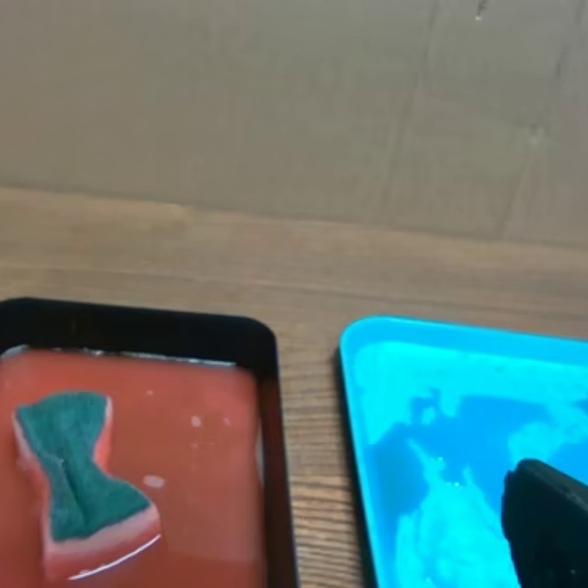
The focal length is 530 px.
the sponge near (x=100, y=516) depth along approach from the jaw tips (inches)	4
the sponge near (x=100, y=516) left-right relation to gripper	left
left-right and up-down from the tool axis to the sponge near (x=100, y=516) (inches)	3 to the left, 5 down
